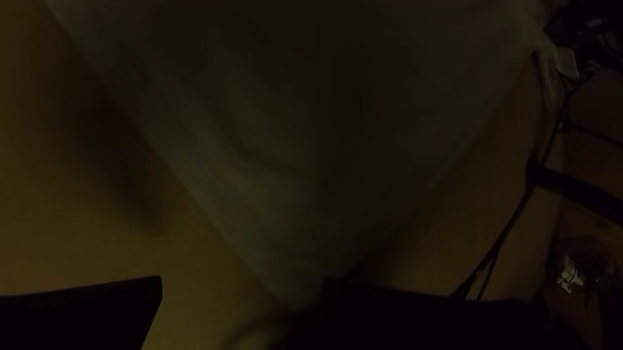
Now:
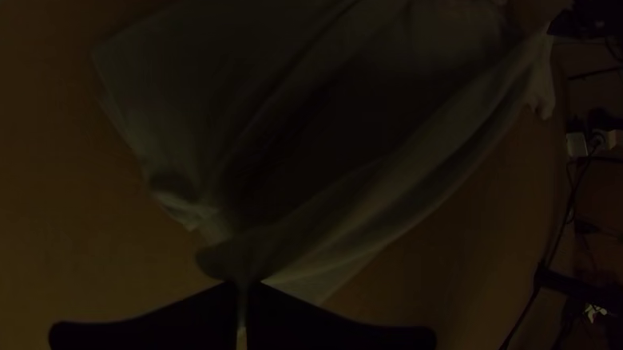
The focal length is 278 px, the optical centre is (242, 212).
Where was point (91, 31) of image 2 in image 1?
out of view
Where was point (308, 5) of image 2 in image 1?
out of view
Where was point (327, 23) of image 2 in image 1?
out of view
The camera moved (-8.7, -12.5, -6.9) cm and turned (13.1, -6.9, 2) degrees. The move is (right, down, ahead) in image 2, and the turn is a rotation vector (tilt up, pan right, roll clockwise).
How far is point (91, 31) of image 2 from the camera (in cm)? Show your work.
In image 1: out of view, so can't triangulate
Estimated depth ≈ 16.6 cm
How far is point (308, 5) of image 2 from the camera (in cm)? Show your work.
In image 1: out of view, so can't triangulate
Estimated depth ≈ 14.9 cm
